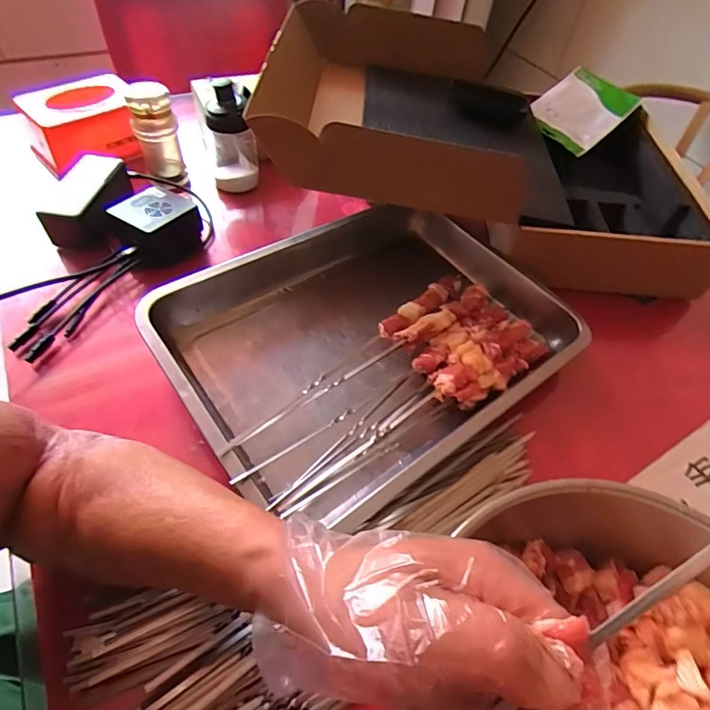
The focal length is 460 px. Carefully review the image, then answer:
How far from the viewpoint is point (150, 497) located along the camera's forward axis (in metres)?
0.264

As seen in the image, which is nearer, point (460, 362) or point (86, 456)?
point (86, 456)

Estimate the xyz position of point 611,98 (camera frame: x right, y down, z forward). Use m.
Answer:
(0.391, -0.391, 0.695)

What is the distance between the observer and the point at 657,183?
1.989 ft

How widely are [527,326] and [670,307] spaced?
22.2cm

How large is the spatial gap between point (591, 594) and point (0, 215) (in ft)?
3.515

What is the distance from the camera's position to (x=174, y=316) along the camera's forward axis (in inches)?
17.70

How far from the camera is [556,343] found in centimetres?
49.4

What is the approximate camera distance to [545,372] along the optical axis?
0.434 metres

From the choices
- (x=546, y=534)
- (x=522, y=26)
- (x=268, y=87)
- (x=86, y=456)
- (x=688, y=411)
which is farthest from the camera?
(x=522, y=26)

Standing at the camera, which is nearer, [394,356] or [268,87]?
[394,356]

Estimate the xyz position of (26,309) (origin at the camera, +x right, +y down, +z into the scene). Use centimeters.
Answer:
(-55.7, -7.7, 77.4)

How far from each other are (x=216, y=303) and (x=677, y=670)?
46.5 centimetres

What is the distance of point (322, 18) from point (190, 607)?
661 millimetres

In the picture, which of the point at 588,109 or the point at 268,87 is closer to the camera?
the point at 268,87

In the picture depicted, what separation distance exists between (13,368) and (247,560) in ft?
1.284

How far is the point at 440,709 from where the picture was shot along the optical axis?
0.198 m

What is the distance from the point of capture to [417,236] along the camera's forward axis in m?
0.587

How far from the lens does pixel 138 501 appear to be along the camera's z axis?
26.4 centimetres

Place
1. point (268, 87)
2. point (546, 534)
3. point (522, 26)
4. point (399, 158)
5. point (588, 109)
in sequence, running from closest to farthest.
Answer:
point (546, 534) < point (399, 158) < point (268, 87) < point (588, 109) < point (522, 26)

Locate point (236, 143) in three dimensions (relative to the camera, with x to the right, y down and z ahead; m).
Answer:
(-0.150, -0.269, 0.579)

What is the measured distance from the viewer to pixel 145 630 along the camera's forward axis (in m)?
0.316

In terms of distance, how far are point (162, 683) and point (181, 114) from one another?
0.803 m
